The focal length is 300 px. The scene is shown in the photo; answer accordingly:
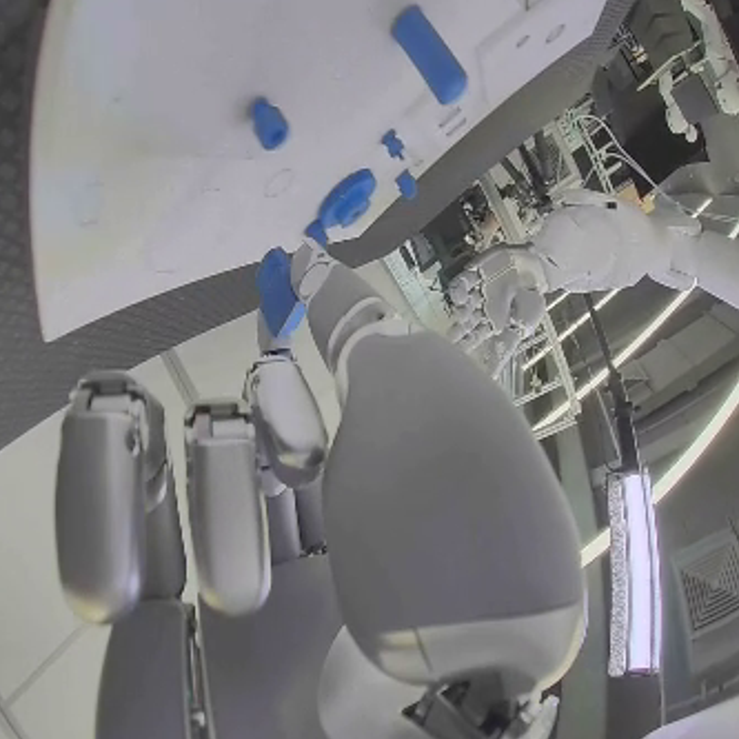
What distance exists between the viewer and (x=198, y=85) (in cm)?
7.8

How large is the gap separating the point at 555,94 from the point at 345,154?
1.410 ft

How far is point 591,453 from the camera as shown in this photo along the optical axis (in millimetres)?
2526

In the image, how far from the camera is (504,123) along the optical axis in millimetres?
368

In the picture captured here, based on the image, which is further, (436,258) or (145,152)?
(436,258)

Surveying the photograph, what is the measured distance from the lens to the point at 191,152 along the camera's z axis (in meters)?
0.10

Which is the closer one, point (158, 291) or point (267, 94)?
point (267, 94)

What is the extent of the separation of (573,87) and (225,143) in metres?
0.60

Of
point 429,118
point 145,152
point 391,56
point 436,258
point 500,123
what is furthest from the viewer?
point 436,258

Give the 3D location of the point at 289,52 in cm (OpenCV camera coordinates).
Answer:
(-3.0, -10.0, 9.0)

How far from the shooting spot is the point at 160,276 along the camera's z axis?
169 millimetres

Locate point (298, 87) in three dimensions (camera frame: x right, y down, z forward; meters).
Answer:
(-0.031, -0.104, 0.113)

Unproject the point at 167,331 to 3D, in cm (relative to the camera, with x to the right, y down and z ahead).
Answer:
(-20.3, -3.1, 25.9)

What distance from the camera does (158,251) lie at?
0.481 feet

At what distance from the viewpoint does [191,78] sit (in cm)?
7.3

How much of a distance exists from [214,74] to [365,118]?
0.12 meters

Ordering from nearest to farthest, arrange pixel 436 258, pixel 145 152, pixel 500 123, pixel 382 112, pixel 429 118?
pixel 145 152 < pixel 382 112 < pixel 429 118 < pixel 500 123 < pixel 436 258

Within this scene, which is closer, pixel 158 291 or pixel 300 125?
pixel 300 125

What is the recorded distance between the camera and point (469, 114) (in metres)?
0.26

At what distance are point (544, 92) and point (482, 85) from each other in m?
0.23

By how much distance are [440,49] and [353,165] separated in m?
0.14

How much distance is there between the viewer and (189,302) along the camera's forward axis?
242mm

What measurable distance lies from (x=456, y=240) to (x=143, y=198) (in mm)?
2116
